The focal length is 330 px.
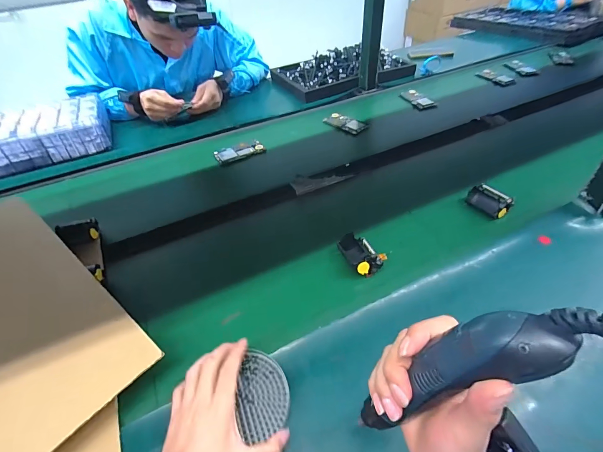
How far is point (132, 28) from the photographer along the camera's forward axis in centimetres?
94.0

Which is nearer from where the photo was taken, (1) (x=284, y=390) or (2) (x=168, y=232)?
(1) (x=284, y=390)

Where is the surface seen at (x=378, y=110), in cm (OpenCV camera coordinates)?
(24.4, -36.5, 102.6)

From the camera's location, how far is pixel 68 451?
0.374 m

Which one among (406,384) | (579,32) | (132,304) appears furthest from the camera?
(579,32)

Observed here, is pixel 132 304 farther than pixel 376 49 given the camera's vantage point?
No

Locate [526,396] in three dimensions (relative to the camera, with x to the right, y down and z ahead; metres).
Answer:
(0.276, 0.209, 0.400)

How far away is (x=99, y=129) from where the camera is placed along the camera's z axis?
82.7 centimetres

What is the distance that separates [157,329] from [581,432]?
0.558m

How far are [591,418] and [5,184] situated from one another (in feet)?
3.930

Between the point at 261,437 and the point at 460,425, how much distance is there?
9.54 inches

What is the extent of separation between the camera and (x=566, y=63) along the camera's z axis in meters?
1.170

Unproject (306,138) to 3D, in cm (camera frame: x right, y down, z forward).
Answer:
(1.3, -24.0, 88.9)

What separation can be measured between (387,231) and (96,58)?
37.72 inches

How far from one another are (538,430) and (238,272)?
0.535m

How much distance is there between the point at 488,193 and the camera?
631 mm

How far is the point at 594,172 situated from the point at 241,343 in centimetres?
65.3

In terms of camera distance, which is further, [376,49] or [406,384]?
[376,49]

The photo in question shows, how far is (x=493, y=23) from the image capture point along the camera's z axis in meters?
1.496

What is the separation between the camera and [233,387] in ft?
1.173

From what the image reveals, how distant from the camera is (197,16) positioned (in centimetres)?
74.6

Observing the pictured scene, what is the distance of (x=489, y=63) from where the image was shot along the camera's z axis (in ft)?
3.925

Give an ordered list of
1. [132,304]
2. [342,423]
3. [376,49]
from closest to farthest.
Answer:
[342,423] → [132,304] → [376,49]
